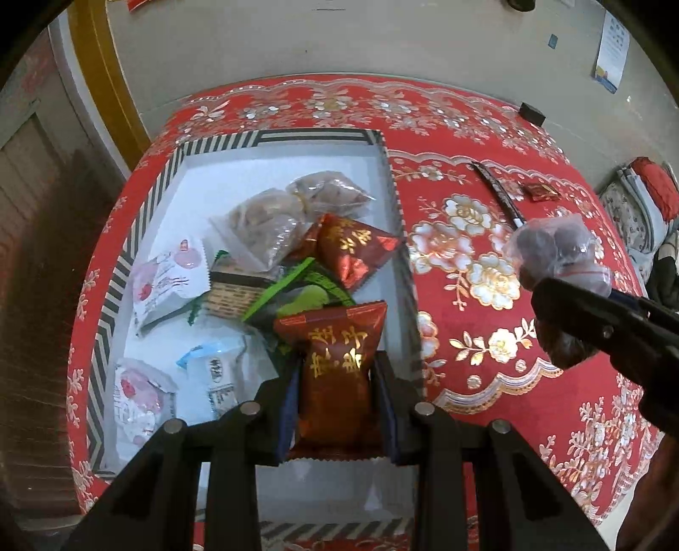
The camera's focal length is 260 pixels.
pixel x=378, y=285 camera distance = 19 centimeters
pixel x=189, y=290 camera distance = 16 centimeters
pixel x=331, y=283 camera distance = 15 centimeters
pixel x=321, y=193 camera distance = 19 centimeters
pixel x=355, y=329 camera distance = 11 centimeters
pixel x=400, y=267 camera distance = 17 centimeters
